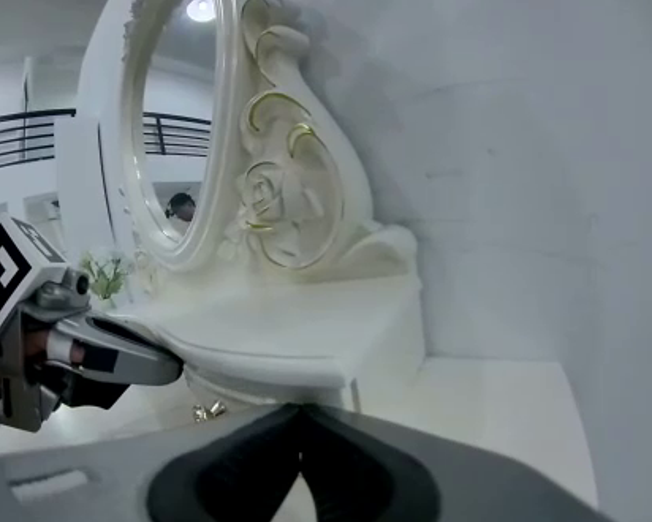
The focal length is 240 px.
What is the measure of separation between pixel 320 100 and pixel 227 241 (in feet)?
0.68

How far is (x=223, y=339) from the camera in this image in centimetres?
12.7

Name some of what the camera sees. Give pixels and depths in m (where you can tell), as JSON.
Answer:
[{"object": "white wall", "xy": [554, 121]}, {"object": "tabletop", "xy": [507, 404], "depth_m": 0.132}]

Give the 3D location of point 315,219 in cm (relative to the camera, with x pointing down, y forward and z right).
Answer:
(-3.9, 22.0, -0.9)

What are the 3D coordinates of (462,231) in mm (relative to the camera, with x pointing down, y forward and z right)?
(-25, 186, 113)

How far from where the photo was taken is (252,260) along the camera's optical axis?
0.29 metres

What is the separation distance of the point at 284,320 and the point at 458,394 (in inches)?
5.76

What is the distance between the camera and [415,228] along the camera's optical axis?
0.686 feet

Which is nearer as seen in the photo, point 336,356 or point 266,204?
point 336,356

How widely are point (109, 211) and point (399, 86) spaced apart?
4.678ft

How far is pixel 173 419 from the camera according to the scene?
17.5cm

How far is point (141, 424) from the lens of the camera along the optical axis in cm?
16.5

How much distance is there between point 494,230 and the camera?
170 millimetres

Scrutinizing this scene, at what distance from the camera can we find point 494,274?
17.6 cm

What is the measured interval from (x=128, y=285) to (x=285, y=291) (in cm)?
68.9

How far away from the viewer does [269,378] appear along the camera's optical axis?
89mm

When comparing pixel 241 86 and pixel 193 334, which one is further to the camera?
pixel 241 86

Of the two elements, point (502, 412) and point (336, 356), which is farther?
point (502, 412)
